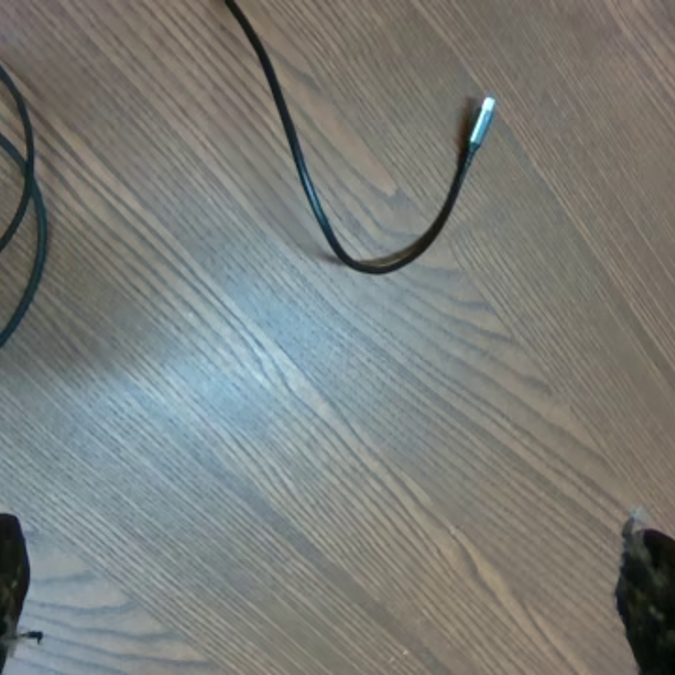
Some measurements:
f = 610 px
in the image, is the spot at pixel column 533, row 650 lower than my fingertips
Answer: Yes.
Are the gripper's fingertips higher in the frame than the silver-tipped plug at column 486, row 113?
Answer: No.
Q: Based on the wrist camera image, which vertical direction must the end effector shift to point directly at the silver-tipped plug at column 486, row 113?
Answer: Up.
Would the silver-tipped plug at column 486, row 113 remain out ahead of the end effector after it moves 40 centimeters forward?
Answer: No.
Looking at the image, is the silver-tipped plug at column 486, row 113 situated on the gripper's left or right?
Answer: Right.
